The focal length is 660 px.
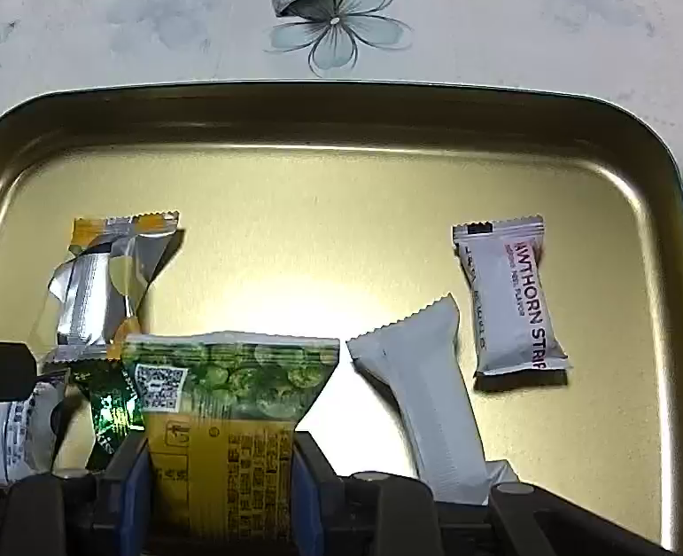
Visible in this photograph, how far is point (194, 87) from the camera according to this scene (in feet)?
0.90

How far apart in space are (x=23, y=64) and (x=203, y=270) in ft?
0.68

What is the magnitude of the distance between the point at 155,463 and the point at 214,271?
145 millimetres

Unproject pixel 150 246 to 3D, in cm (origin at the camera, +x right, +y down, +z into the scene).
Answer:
(-7.7, -1.3, 26.1)

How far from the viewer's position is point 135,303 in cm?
24.7

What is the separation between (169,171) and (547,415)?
0.19 meters

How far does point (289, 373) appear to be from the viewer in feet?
0.44

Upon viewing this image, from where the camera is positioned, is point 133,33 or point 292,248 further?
point 133,33

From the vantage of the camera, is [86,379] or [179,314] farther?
[179,314]

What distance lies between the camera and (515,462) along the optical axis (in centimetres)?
21.9

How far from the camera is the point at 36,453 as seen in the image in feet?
0.72

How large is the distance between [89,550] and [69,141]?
25.5 cm

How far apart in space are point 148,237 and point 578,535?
21.7 cm

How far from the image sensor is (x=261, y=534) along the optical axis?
0.13 m

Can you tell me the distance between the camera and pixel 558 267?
254 mm

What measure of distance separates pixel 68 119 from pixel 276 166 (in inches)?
4.11

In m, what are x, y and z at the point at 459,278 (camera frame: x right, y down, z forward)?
(0.046, 0.000, 0.255)

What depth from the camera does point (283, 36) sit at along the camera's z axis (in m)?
0.34

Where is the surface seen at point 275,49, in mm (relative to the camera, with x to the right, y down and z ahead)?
(-32, -120, 333)

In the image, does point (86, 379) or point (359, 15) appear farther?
point (359, 15)

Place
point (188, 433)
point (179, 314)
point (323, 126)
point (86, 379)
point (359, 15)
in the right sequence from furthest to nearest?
point (359, 15), point (323, 126), point (179, 314), point (86, 379), point (188, 433)

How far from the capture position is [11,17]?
384 mm

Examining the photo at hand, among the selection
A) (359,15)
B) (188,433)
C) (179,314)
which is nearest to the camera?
(188,433)
